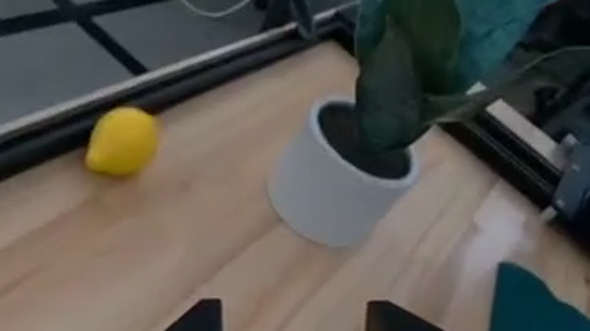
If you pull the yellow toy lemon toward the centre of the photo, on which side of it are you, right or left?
Right
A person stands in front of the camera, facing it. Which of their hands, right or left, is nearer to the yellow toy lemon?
Right
